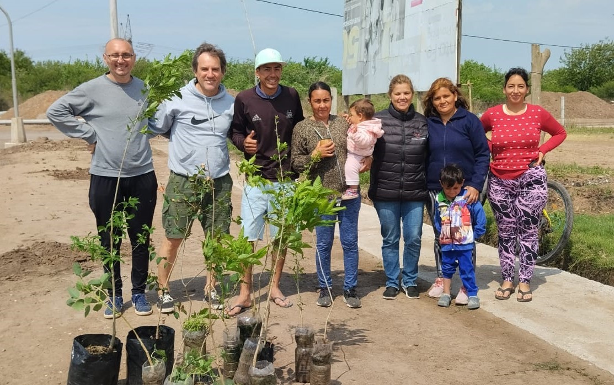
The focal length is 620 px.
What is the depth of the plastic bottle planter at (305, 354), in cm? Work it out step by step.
Endpoints: (304, 326), (304, 383)
Actual span: about 34.3 cm
Span in pixels = 383 - 326 = 57 px
Distance from the camera = focal length * actual span / span in pixels = 620 * 34.3 / 57 = 373.1 cm
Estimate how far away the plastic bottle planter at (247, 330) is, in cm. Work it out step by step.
Endpoints: (243, 314), (243, 345)
Actual span: about 19.6 cm
Span in pixels = 345 - 314 = 31 px
Distance from the camera = focal length * actual span / span in pixels = 620 * 19.6 / 31 = 392.0 cm
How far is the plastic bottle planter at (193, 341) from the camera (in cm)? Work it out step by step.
Endpoints: (196, 330), (196, 355)
Actual span: about 15.3 cm
Span in pixels = 355 - 330 = 25 px
Distance from the camera = focal length * actual span / span in pixels = 620 * 15.3 / 25 = 379.4 cm
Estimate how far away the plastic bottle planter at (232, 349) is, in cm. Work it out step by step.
Endpoints: (233, 327), (229, 378)
Actual span: about 31.0 cm
Span in pixels = sqrt((233 - 229)^2 + (378 - 327)^2) = 51 px
Distance from the camera = focal length * actual span / span in pixels = 620 * 31.0 / 51 = 376.9 cm
